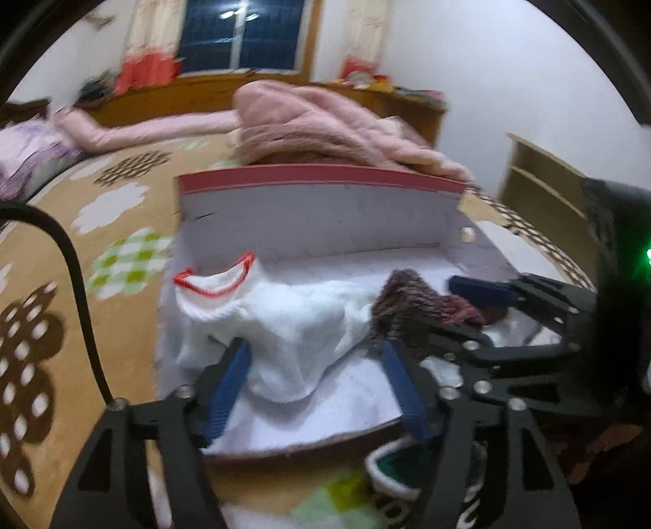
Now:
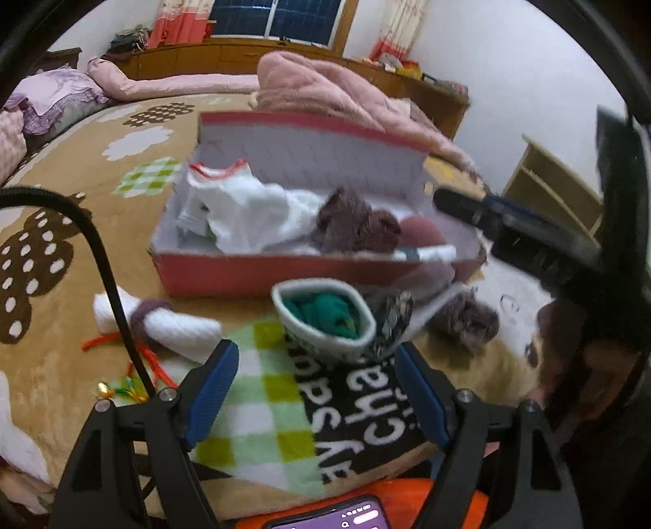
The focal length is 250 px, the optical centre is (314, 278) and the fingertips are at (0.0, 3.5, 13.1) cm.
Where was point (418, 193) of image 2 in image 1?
[456, 241]
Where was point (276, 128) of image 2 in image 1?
[282, 188]
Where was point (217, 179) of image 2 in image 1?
[227, 296]
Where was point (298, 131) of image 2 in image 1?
[312, 188]
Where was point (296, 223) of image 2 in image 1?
[348, 333]
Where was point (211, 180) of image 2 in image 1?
[218, 300]
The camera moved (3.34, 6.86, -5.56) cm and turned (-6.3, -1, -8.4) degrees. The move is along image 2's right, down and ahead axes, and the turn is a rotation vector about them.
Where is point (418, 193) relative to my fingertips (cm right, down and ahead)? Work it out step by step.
Match in image 1: (456, 241)
Lens distortion: too large to triangulate
Estimated depth ≈ 30.4 cm
Right of the camera ≈ 14.2 cm
Down from the camera ≈ -11.5 cm
Offset = (right, down, depth) − fingertips = (14.2, -11.5, 30.4) − (0.0, 3.5, 13.1) = (14.2, -15.0, 17.3) cm
Between the fingers? no
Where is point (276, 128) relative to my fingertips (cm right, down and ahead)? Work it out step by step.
Match in image 1: (282, 188)
Lens distortion: too large to triangulate
Estimated depth ≈ 23.1 cm
Right of the camera ≈ -4.1 cm
Down from the camera ≈ -16.1 cm
Offset = (right, down, depth) − fingertips = (-4.1, -16.1, 23.1) − (0.0, 3.5, 13.1) = (-4.1, -19.6, 10.0) cm
Between the fingers? no
